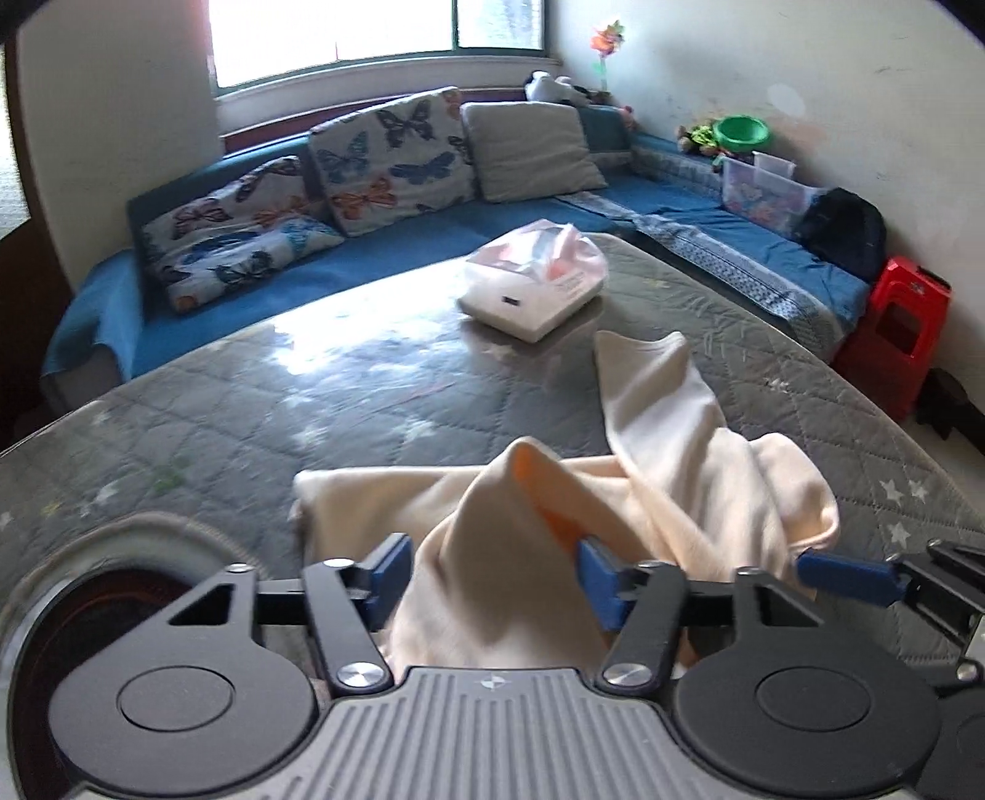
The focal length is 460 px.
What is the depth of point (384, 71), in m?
1.832
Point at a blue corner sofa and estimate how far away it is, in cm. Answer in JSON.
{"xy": [401, 245], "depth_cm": 137.3}
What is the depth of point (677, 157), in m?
1.773
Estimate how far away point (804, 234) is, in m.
1.401
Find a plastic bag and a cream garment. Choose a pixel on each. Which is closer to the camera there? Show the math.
Plastic bag: at (532, 285), depth ≈ 33.7 cm
Cream garment: at (665, 444), depth ≈ 25.5 cm
Depths: 25.5 < 33.7
Answer: cream garment
